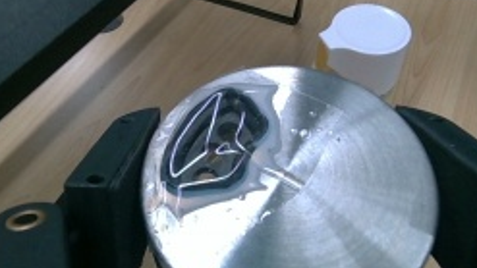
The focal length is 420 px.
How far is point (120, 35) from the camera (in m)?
0.69
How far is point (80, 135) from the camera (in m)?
0.56
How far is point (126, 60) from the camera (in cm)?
65.4
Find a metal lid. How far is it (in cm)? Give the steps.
Position in the image: (290, 186)
Edges: (145, 204), (437, 204)
Apparent span = 437 - 145 = 292 px
True span: about 5.4 cm
Distance from the camera = focal length * true span / apparent span = 420 * 5.4 / 292 = 7.8 cm
